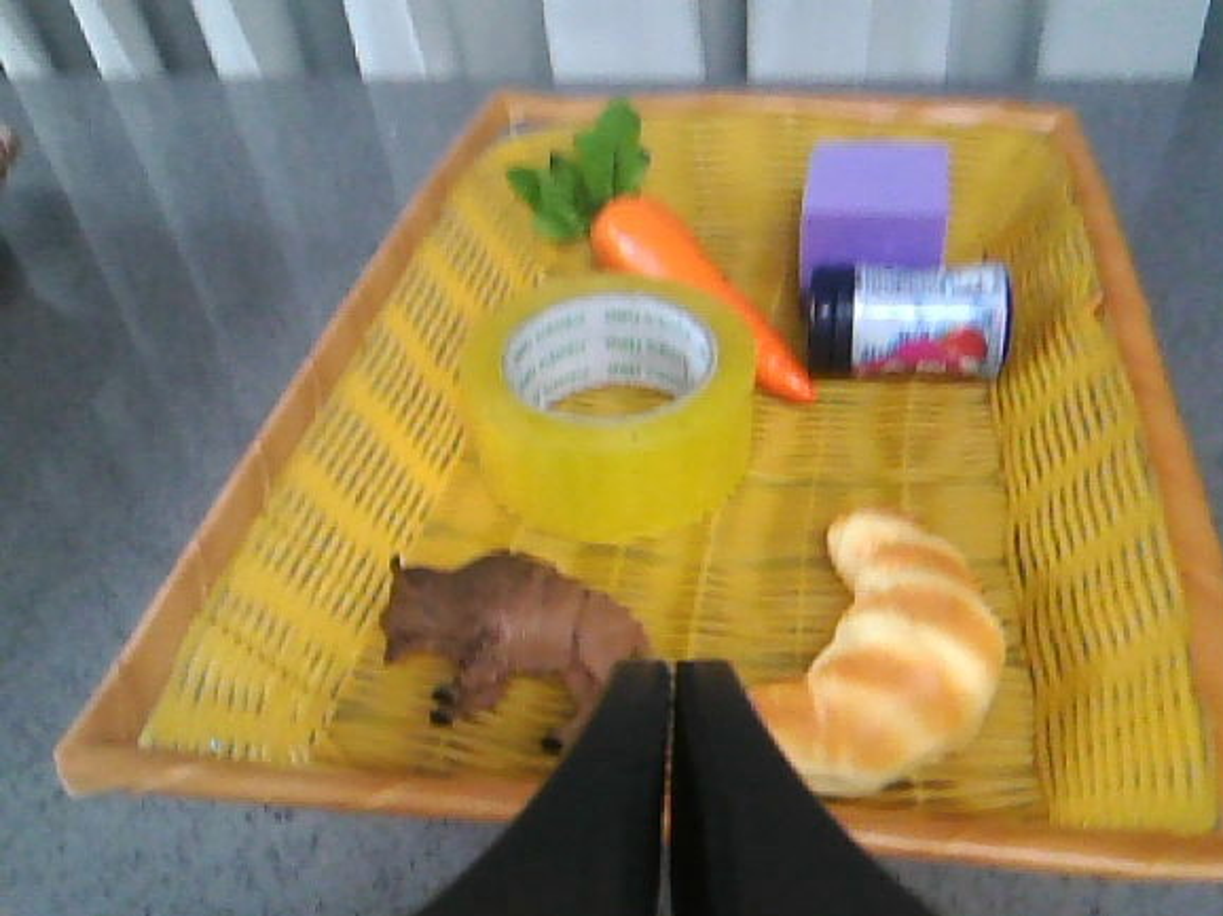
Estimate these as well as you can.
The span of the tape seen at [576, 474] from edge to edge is 10 centimetres.
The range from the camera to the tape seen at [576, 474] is 36 centimetres.
